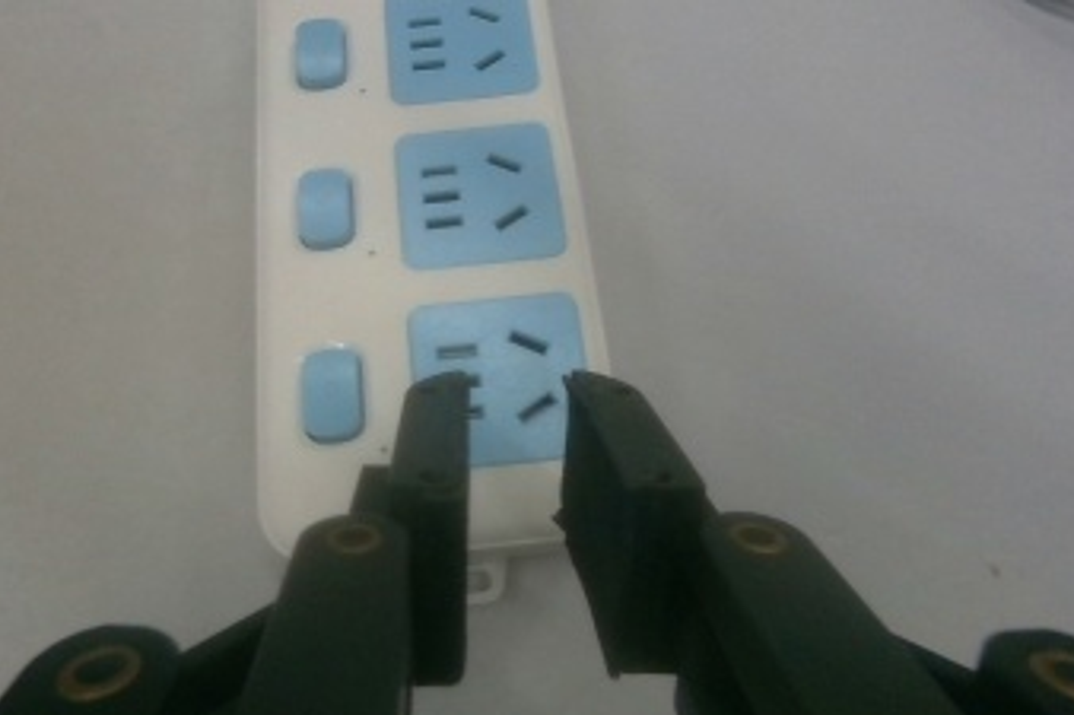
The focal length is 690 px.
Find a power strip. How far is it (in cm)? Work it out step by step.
Pixel: (421, 271)
Opposite edges: (255, 309), (598, 309)
Size in pixels = 598 − 255 = 343 px
True size ≈ 7.1 cm
Distance = focal length × true size / size in pixels = 690 × 7.1 / 343 = 14.3 cm
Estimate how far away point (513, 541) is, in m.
0.13
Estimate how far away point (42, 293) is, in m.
0.18
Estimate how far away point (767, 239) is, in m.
0.18
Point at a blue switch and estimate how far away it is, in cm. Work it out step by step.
Pixel: (325, 389)
Opposite edges: (332, 347), (332, 443)
Size in pixels = 443 − 347 = 96 px
True size ≈ 1.9 cm
Distance = focal length × true size / size in pixels = 690 × 1.9 / 96 = 13.7 cm
